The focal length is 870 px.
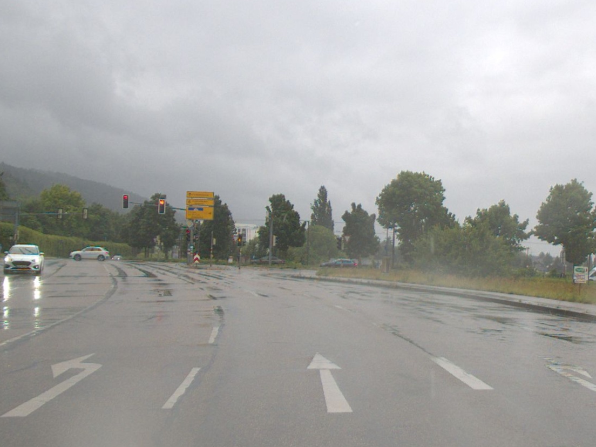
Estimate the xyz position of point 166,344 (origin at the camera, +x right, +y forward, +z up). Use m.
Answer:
(-2.23, 15.26, -1.99)

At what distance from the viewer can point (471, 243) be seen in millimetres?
72250

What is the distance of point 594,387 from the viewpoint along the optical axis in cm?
1061

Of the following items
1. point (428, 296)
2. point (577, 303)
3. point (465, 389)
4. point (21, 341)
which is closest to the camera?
point (465, 389)

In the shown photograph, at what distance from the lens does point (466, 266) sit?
232ft

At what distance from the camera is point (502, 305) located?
2991cm

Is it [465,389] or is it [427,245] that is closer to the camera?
[465,389]

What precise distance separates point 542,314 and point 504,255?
47270 mm

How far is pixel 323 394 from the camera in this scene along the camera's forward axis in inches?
395

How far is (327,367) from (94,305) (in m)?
15.1

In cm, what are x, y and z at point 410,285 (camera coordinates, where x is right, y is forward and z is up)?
(610, 4705, -323)

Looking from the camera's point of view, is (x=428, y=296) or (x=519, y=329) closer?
(x=519, y=329)

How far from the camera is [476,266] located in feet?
237

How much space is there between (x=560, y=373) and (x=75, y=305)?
56.9 ft

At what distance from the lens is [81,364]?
12610 millimetres

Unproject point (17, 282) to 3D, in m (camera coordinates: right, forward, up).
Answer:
(-14.57, 47.38, -2.97)

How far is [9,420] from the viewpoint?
28.4 ft

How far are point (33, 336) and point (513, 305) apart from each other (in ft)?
56.1

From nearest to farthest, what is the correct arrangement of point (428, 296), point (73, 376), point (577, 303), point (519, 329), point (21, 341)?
point (73, 376), point (21, 341), point (519, 329), point (577, 303), point (428, 296)

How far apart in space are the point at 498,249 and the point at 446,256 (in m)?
5.32

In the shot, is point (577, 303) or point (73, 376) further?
point (577, 303)

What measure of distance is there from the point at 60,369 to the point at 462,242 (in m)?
61.2

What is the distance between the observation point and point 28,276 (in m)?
47.7
